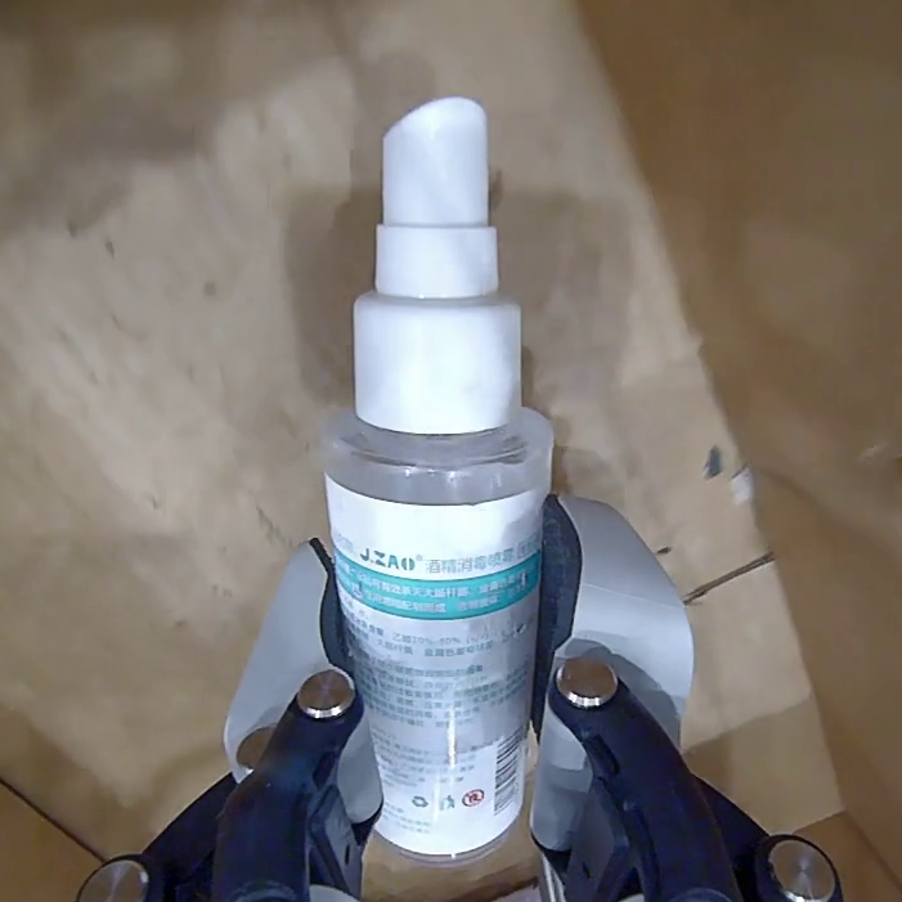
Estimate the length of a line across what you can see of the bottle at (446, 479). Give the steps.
True span ≈ 3.4 cm
Endpoints: (327, 479), (548, 479)
Span in pixels = 548 − 327 = 221 px
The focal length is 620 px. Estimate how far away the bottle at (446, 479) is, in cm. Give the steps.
Depth = focal length × true span / span in pixels = 620 × 3.4 / 221 = 9.5 cm
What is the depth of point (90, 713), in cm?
16.6
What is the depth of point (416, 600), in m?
0.10
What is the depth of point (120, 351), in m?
0.13
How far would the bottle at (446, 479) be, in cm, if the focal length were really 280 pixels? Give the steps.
Depth = focal length × true span / span in pixels = 280 × 3.4 / 221 = 4.3 cm
